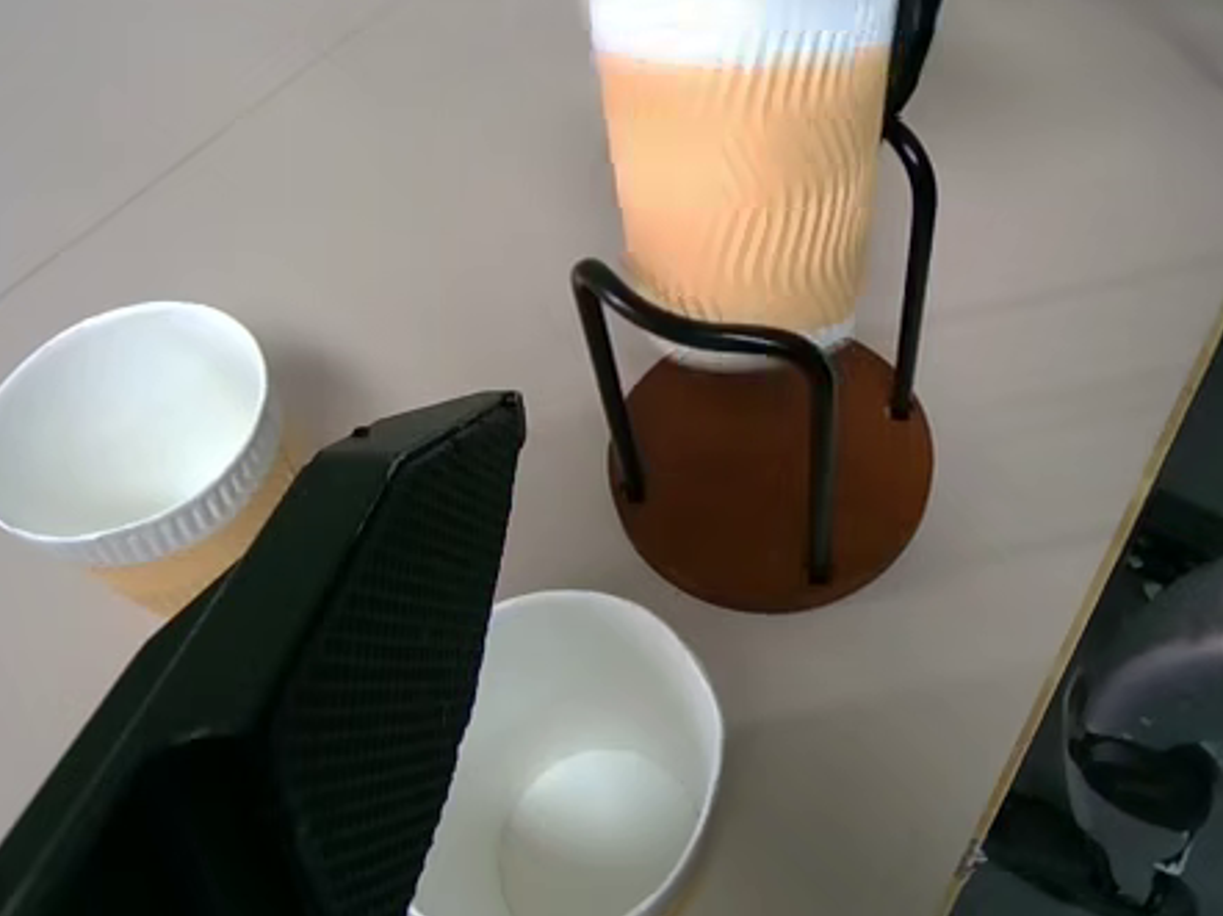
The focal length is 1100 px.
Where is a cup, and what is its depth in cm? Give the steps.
Pixel: (131, 452)
Opposite edges: (73, 561), (210, 308)
Apparent size = √((210 - 73)² + (561 - 308)²) = 288 px
Physical size ≈ 7.4 cm
Depth = focal length · physical size / apparent size = 1100 · 7.4 / 288 = 28.3 cm
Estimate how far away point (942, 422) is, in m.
0.367
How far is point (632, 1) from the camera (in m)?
0.226
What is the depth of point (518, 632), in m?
0.247
